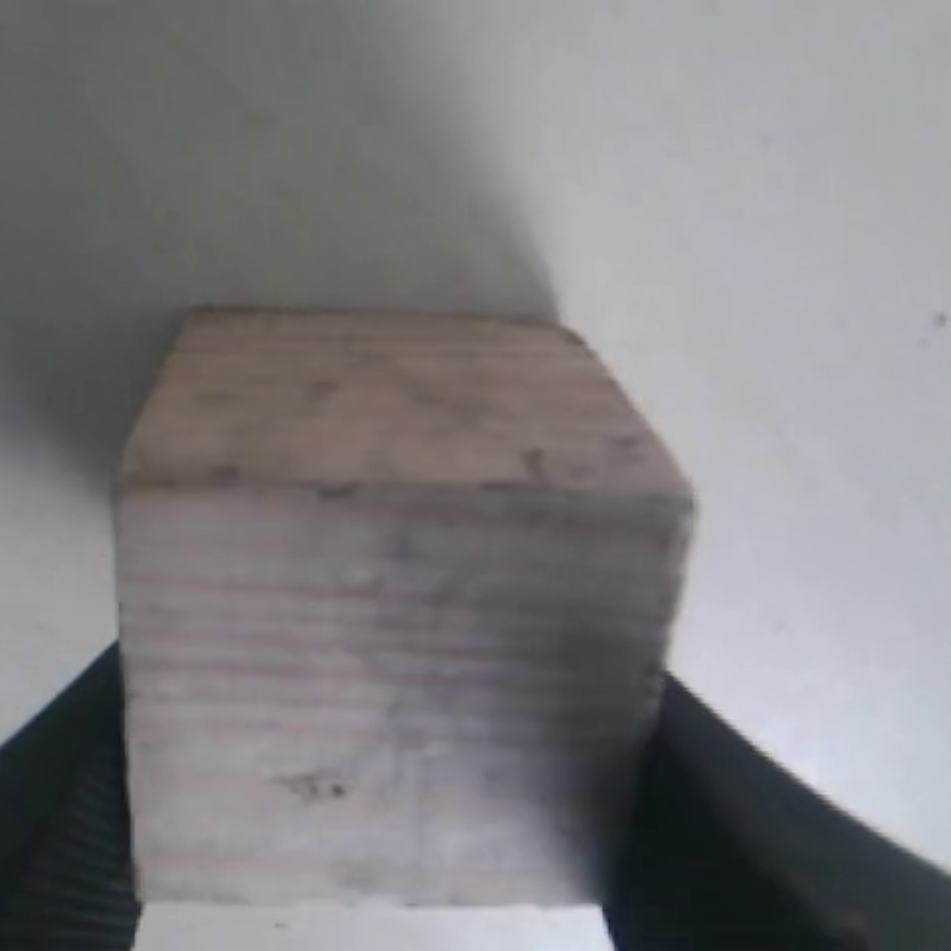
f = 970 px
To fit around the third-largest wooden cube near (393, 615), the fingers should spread 49 mm.
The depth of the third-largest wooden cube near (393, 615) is 86 mm.
